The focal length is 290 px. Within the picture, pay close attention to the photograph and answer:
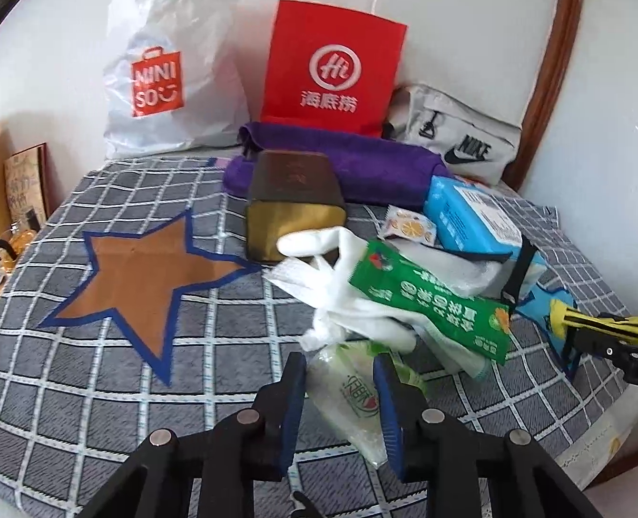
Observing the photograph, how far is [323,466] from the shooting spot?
12.9 cm

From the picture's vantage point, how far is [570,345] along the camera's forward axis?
0.18 m

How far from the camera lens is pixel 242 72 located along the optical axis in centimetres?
48.5

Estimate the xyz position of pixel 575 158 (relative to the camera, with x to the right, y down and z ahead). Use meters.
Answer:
(0.666, -0.294, 0.518)

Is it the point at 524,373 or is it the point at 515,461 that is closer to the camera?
the point at 515,461

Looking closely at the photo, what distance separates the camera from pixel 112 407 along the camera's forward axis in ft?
0.42

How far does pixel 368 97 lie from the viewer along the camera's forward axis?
0.47 m

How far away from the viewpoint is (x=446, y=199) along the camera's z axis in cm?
31.5

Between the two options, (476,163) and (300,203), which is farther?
(476,163)

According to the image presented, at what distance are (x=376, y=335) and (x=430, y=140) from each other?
19.52 inches

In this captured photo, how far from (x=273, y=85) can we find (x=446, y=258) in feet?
1.36

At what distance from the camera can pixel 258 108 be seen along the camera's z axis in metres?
0.51

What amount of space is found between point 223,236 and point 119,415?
18.2cm

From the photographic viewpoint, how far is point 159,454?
2.05 inches

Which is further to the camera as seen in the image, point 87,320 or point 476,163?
point 476,163

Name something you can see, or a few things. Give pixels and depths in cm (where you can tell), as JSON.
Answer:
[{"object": "white gloves", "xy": [344, 280], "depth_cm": 17.7}, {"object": "clear green-printed plastic packet", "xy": [356, 399]}]

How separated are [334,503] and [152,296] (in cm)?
18.9

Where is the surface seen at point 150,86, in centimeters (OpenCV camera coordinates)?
(-24.5, -25.3, 31.5)
